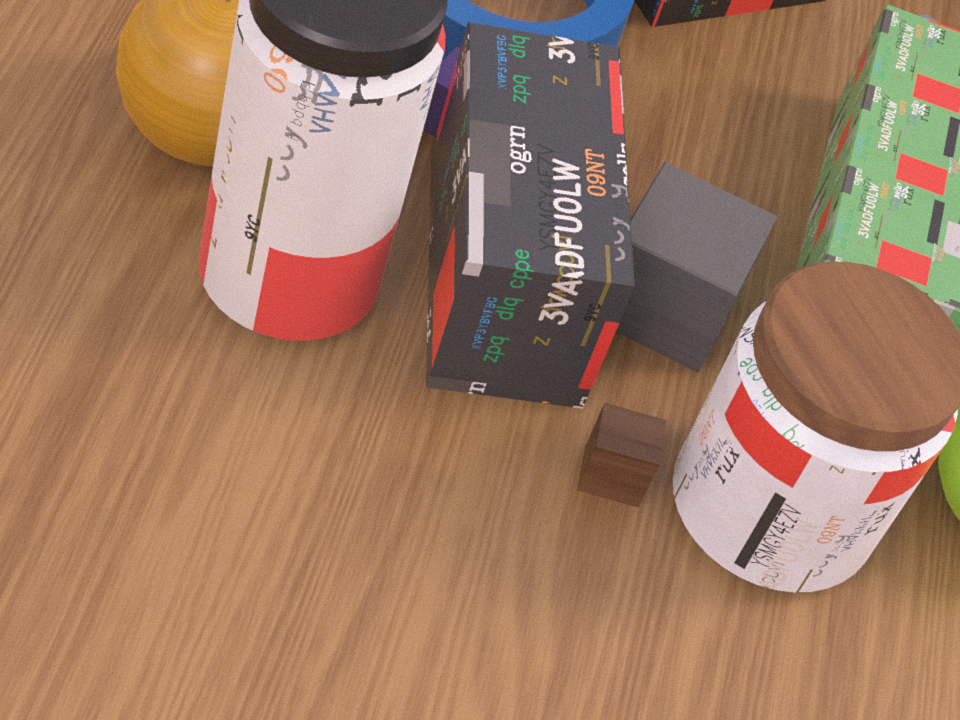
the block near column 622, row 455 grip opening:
2.8 cm
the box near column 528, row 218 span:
14.2 cm
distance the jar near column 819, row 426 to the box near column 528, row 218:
13.0 cm
